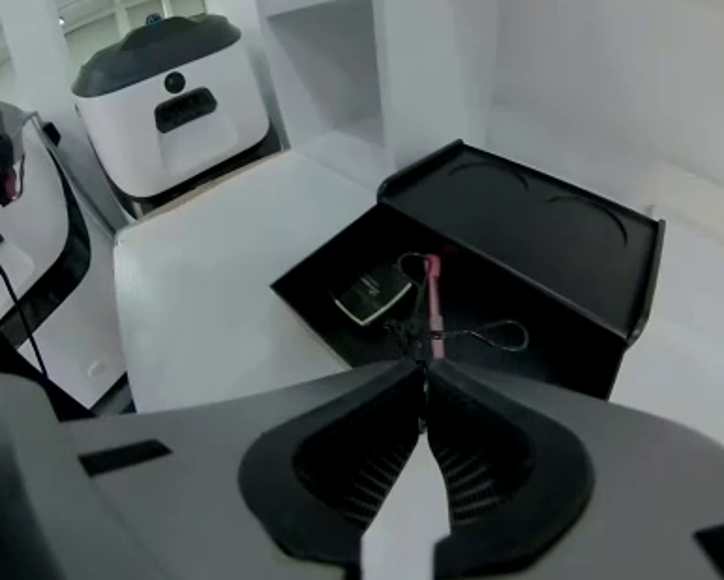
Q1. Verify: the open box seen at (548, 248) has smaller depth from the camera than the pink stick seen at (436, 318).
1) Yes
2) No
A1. 1

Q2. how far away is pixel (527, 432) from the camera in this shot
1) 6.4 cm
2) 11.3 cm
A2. 1

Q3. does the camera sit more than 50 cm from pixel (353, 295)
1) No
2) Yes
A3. 1

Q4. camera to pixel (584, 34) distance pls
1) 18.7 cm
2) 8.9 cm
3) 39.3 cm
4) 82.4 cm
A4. 1

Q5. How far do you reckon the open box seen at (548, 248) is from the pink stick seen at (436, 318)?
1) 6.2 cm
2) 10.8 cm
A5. 2

